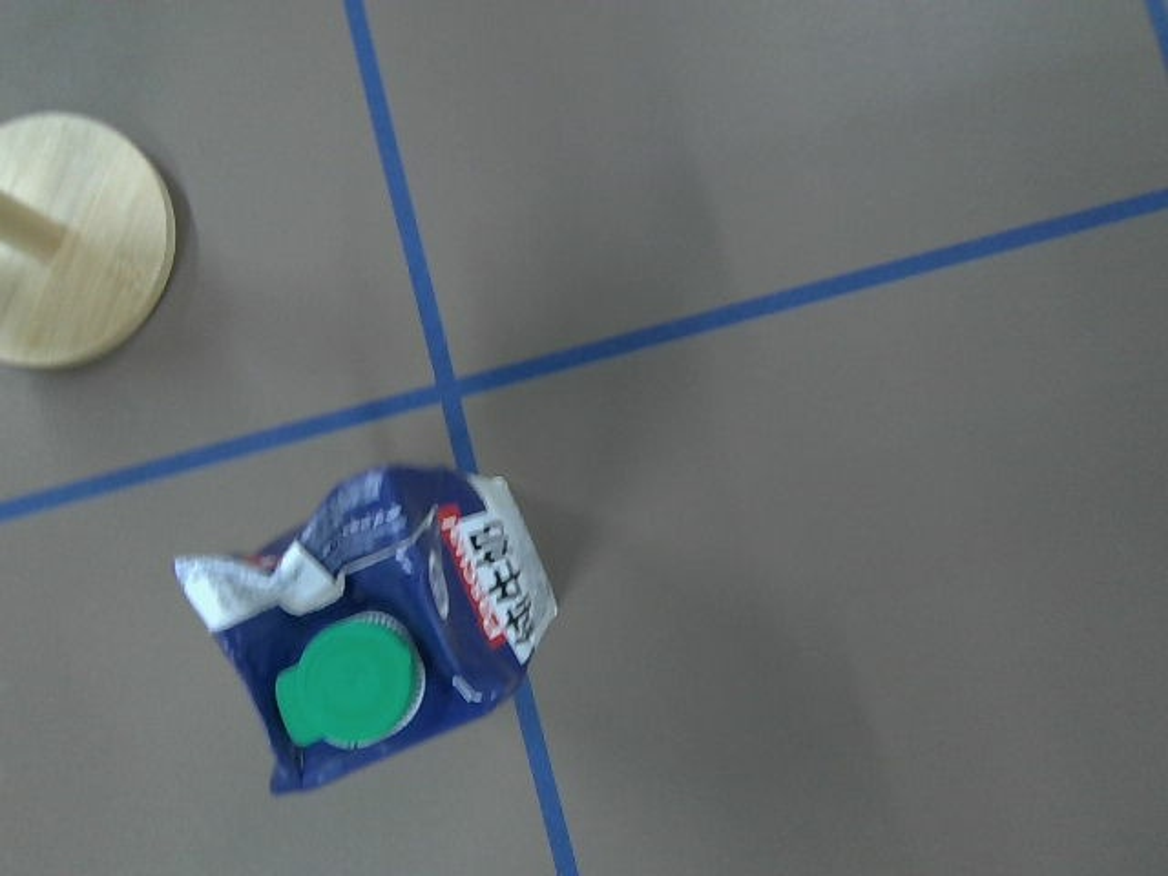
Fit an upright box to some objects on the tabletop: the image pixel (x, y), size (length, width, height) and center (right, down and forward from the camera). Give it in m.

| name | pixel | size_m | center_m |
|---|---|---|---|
| blue milk carton | [411, 603] | [0.075, 0.072, 0.203] | [-0.056, 0.058, 0.321] |

